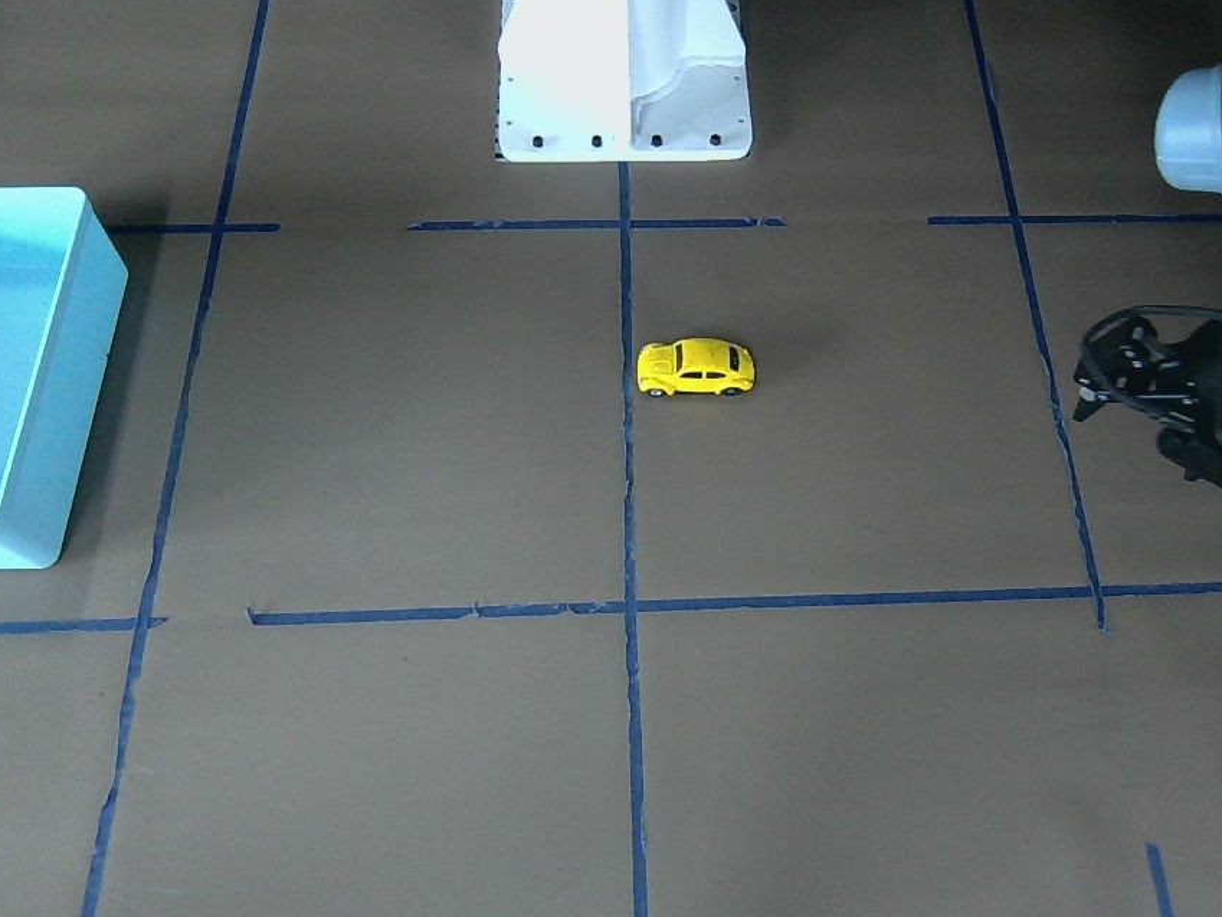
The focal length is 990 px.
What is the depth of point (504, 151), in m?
1.019
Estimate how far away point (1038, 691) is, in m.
0.817
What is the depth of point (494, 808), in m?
0.761
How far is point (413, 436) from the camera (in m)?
0.886
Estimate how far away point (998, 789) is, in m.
0.783
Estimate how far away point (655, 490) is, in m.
0.877
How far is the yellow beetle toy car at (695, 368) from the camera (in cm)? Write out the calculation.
Physical size ≈ 10.8 cm
Edge pixels: (636, 370), (754, 366)
Size in pixels = √((754 − 636)² + (370 − 366)²) = 118 px
Depth = focal length × physical size / size in pixels = 990 × 10.8 / 118 = 90.6 cm
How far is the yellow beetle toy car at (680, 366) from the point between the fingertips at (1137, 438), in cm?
38.5
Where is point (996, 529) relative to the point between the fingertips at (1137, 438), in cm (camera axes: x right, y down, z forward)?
-5.8, 7.3, 15.0
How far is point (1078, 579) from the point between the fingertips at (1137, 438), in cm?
17.7
